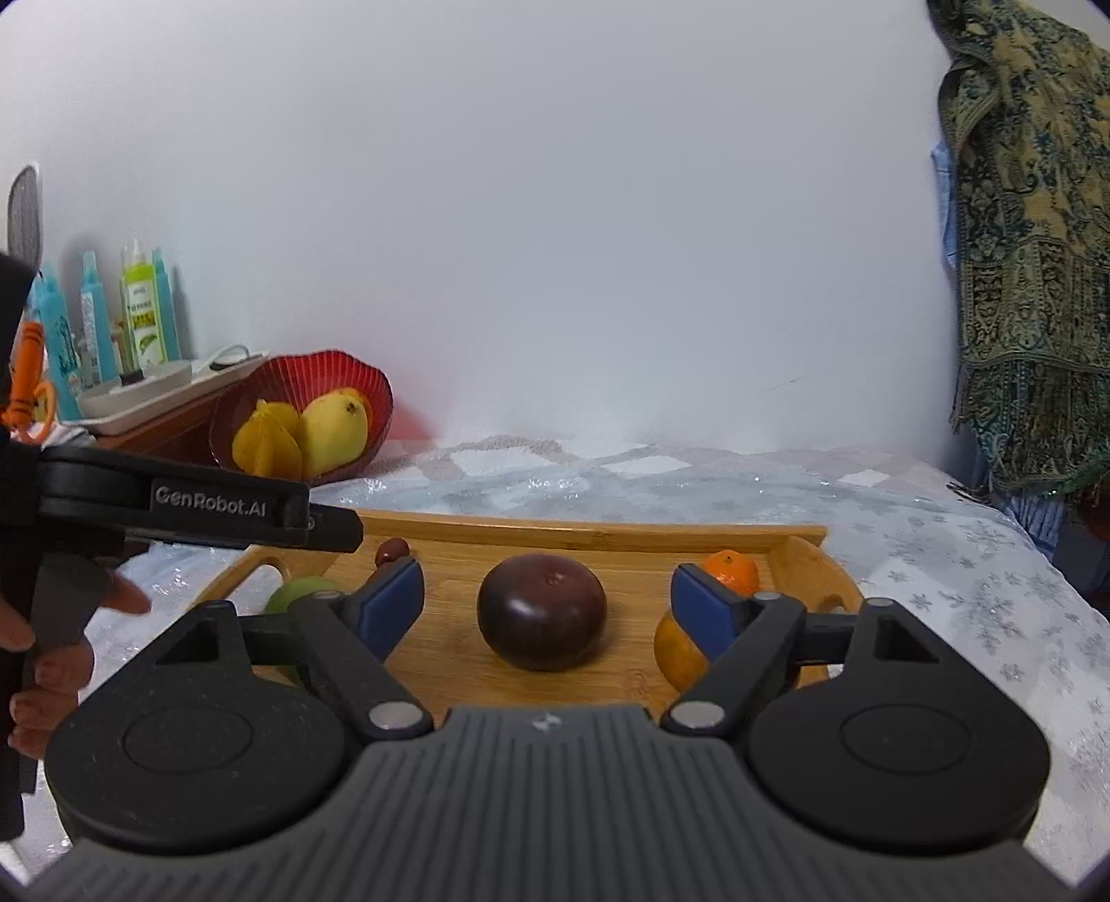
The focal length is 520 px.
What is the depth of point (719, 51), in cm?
45.7
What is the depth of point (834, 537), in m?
0.359
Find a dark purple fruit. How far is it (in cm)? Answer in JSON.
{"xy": [541, 606], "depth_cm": 23.6}
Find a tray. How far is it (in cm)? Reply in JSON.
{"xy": [445, 662], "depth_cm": 25.4}
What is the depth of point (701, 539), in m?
0.332
